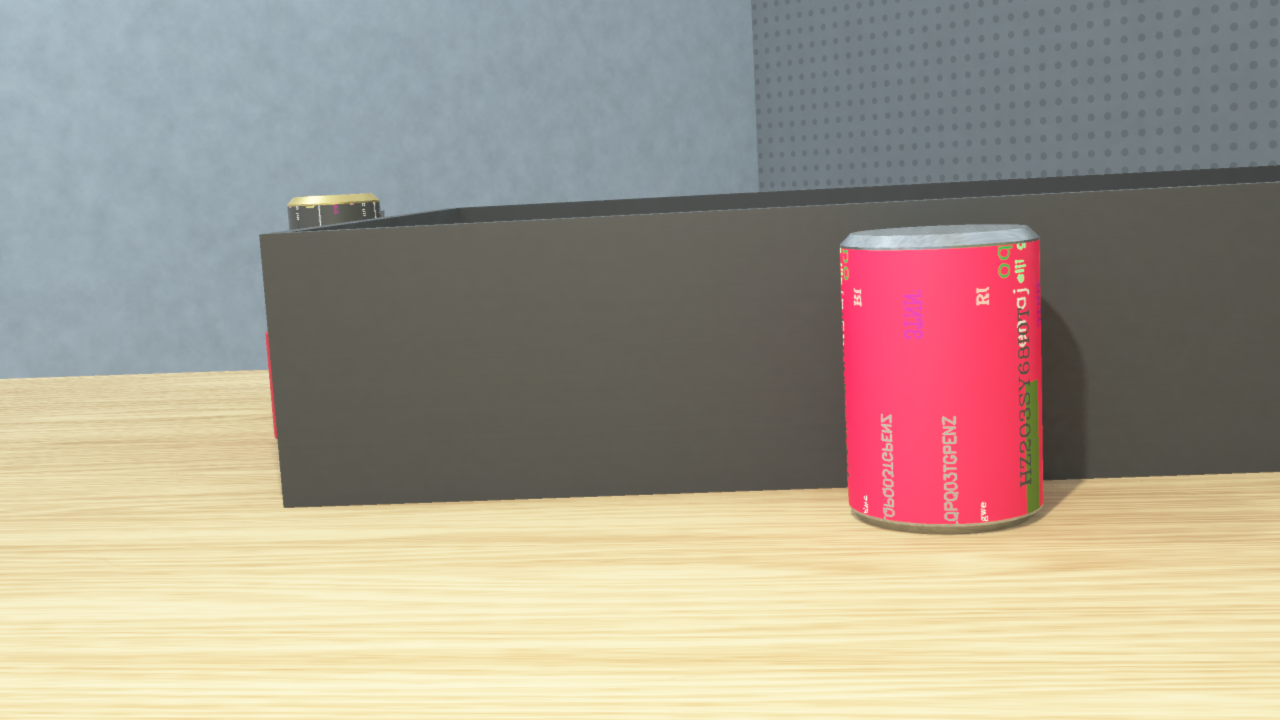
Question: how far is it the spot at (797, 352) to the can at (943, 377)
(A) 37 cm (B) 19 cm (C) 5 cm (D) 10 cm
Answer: (D) 10 cm

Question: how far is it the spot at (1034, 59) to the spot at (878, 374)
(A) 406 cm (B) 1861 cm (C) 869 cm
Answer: (A) 406 cm

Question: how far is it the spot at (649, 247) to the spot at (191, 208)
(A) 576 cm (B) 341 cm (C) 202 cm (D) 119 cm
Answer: (B) 341 cm

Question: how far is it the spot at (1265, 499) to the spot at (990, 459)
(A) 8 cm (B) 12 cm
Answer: (B) 12 cm

